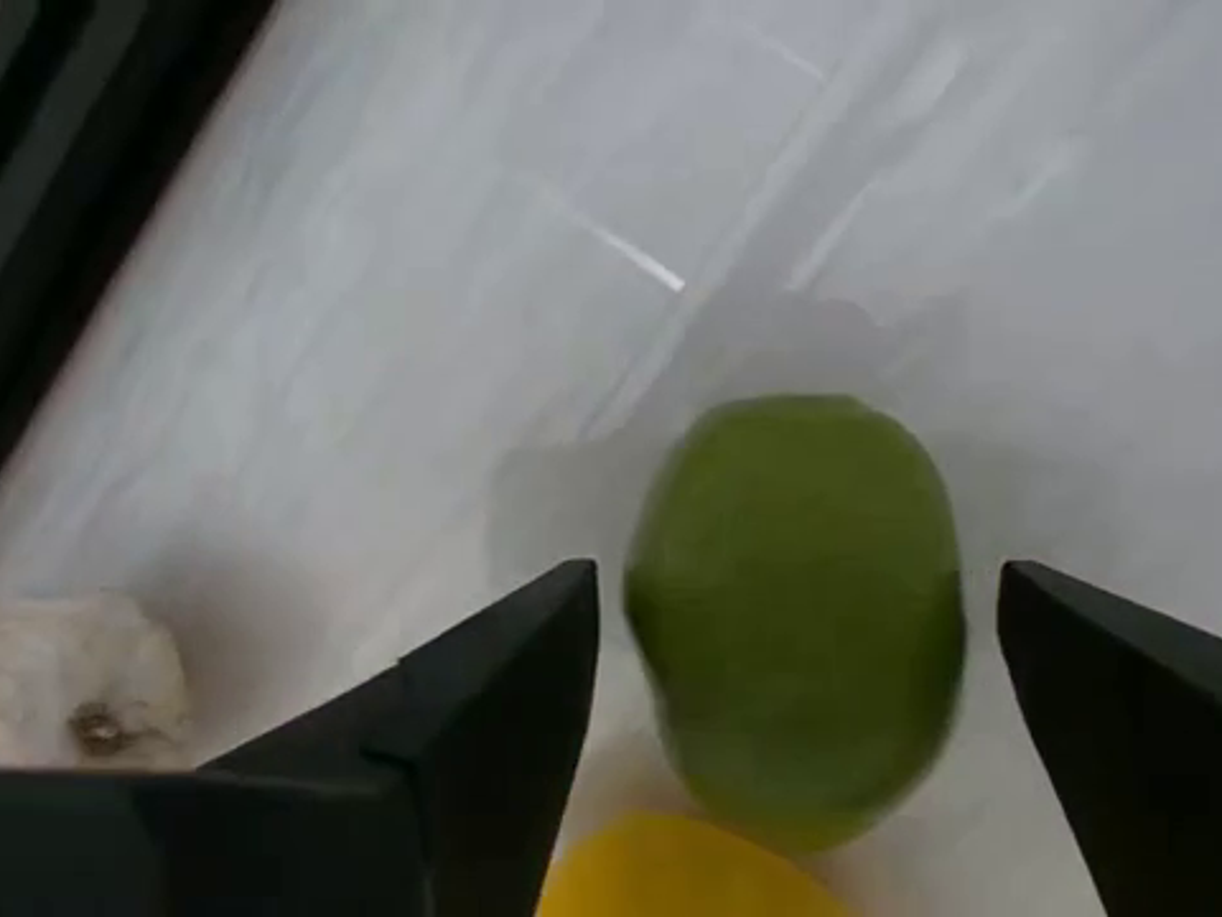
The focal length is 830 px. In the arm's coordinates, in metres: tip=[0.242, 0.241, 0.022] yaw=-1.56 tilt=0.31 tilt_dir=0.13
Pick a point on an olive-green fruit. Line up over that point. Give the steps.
Olive-green fruit: at (798, 635)
Spot straight below the gripper: (808, 610)
Offset right in the picture ≈ -0.002 m
Offset up in the picture ≈ 0.001 m
Picture right, in the arm's axes = (cos(yaw), sin(yaw)) = (cos(-1.56), sin(-1.56)) = (0.011, -1.000)
Picture up, in the arm's axes = (-sin(yaw), cos(yaw)) = (1.000, 0.011)
Move = offset right × picture right + offset up × picture up = -0.002 × (0.011, -1.000) + 0.001 × (1.000, 0.011) = (0.001, 0.002) m
New position = tip + move = (0.242, 0.241) + (0.001, 0.002) = (0.243, 0.243) m
Distance to move = √(0.001² + 0.002²) = 0.002 m
Lined up before moving (within 0.02 m)? 0.002 < 0.02, so yes
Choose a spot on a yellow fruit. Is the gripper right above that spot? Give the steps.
Yellow fruit: at (686, 874)
Spot straight below the gripper: (808, 610)
Offset right in the picture ≈ -0.017 m
Offset up in the picture ≈ -0.044 m
Picture right, in the arm's axes = (cos(yaw), sin(yaw)) = (cos(-1.56), sin(-1.56)) = (0.011, -1.000)
Picture up, in the arm's axes = (-sin(yaw), cos(yaw)) = (1.000, 0.011)
Move = offset right × picture right + offset up × picture up = -0.017 × (0.011, -1.000) + (-0.044) × (1.000, 0.011) = (-0.044, 0.017) m
New position = tip + move = (0.242, 0.241) + (-0.044, 0.017) = (0.198, 0.258) m
Distance to move = √((-0.044)² + 0.017²) = 0.047 m
Lined up (within 0.02 m)? 0.047 ≥ 0.02, so no
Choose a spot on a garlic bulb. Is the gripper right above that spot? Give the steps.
Garlic bulb: at (26, 676)
Spot straight below the gripper: (808, 610)
Offset right in the picture ≈ -0.103 m
Offset up in the picture ≈ -0.009 m
Picture right, in the arm's axes = (cos(yaw), sin(yaw)) = (cos(-1.56), sin(-1.56)) = (0.011, -1.000)
Picture up, in the arm's axes = (-sin(yaw), cos(yaw)) = (1.000, 0.011)
Move = offset right × picture right + offset up × picture up = -0.103 × (0.011, -1.000) + (-0.009) × (1.000, 0.011) = (-0.010, 0.103) m
New position = tip + move = (0.242, 0.241) + (-0.010, 0.103) = (0.232, 0.344) m
Distance to move = √((-0.010)² + 0.103²) = 0.103 m
Lined up (within 0.02 m)? 0.103 ≥ 0.02, so no
